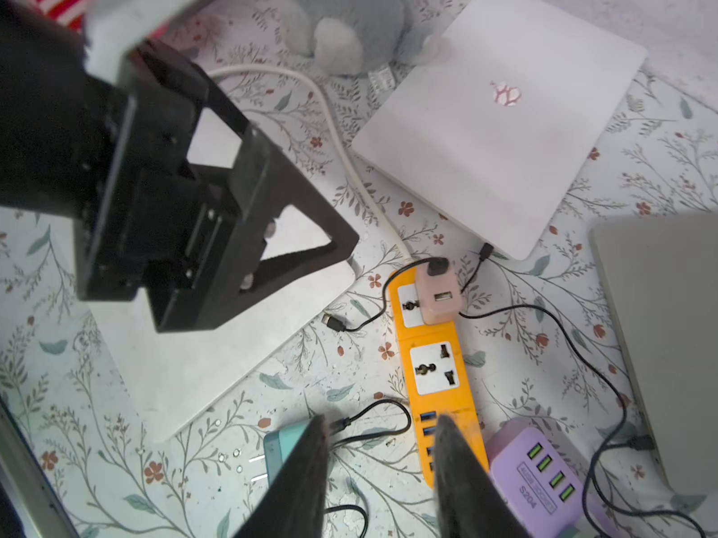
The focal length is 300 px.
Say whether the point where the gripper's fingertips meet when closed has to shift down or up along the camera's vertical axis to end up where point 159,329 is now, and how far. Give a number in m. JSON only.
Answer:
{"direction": "up", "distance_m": 0.029}

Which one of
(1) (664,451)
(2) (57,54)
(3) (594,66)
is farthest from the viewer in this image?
(3) (594,66)

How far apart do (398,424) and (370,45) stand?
0.362 m

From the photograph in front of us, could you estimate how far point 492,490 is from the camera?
6.4 centimetres

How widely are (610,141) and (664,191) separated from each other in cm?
7.3

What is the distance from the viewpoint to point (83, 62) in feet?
0.268

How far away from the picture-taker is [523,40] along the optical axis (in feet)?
1.131

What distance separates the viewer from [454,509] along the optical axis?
0.073 m

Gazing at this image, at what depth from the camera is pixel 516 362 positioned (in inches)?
10.31

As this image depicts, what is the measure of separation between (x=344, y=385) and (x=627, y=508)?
0.796 feet

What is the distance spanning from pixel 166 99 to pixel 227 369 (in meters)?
0.232

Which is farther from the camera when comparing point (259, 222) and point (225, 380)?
point (225, 380)

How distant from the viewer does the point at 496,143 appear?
31.1cm

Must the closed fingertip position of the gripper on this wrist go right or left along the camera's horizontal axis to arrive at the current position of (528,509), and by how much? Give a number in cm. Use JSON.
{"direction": "right", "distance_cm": 11.3}

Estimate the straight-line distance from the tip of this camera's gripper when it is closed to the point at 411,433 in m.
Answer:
0.183

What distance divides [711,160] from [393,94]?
353 millimetres

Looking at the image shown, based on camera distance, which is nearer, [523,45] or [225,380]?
[225,380]

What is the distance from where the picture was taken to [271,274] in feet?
0.423

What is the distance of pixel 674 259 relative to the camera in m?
0.260

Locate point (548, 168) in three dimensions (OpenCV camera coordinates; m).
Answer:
(0.197, -0.097, 0.297)

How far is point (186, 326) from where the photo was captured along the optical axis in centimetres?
11.4

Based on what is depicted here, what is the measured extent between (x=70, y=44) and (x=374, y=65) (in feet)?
1.069

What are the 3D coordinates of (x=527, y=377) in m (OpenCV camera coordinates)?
(0.150, 0.090, 0.258)

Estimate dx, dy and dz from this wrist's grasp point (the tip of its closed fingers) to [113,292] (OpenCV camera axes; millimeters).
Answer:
(-87, -42, 8)

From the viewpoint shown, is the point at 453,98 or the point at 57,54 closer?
the point at 57,54

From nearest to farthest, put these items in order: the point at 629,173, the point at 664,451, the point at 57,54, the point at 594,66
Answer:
the point at 57,54
the point at 664,451
the point at 629,173
the point at 594,66

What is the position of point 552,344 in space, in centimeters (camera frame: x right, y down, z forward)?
(17.7, 6.4, 26.3)
